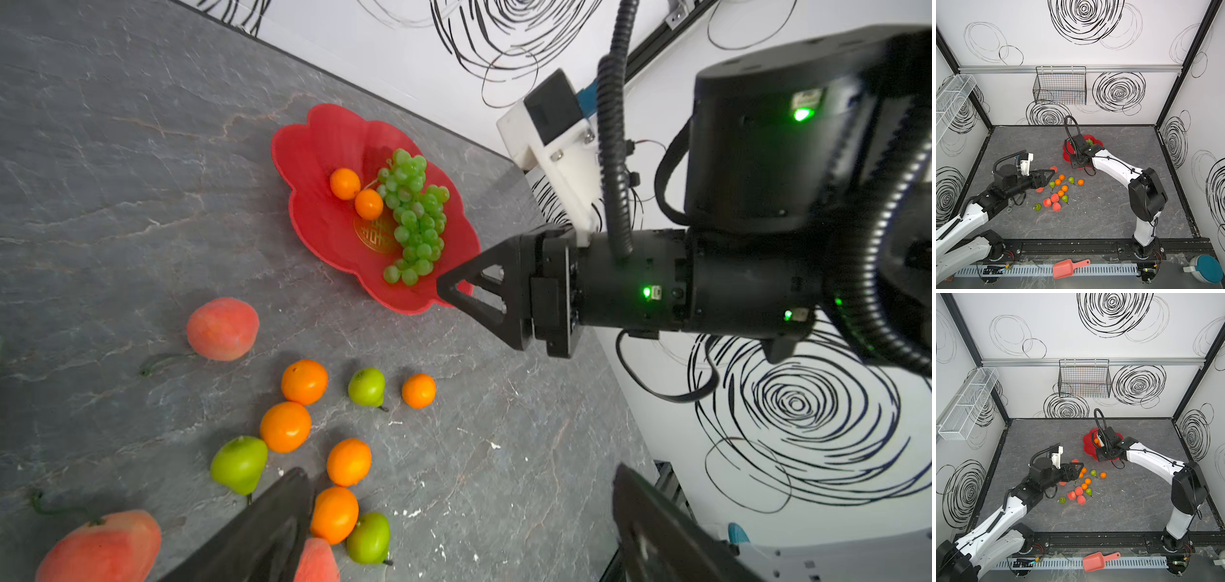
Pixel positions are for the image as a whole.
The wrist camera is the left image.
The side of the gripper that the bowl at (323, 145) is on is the left.
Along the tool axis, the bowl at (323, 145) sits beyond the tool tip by 33 centimetres.
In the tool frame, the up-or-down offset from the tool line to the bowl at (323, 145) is 6 centimetres up.
